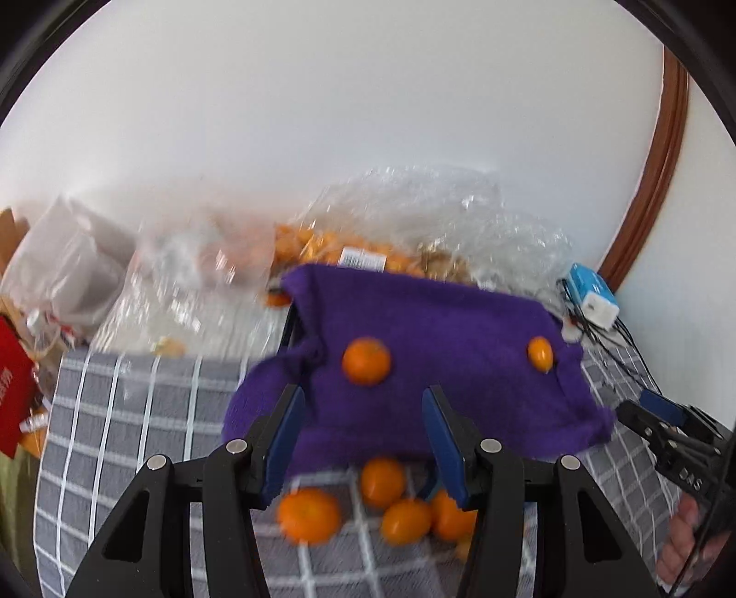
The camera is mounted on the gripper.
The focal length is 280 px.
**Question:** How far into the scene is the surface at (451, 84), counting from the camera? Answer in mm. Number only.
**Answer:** 279

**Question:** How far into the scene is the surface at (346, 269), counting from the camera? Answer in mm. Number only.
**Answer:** 317

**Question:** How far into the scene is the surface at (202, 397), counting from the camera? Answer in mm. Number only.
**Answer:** 200

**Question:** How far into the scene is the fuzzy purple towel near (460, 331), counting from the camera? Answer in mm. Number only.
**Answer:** 321

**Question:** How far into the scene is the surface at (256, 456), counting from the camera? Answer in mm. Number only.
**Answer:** 69

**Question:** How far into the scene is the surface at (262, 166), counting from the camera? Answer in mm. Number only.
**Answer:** 339

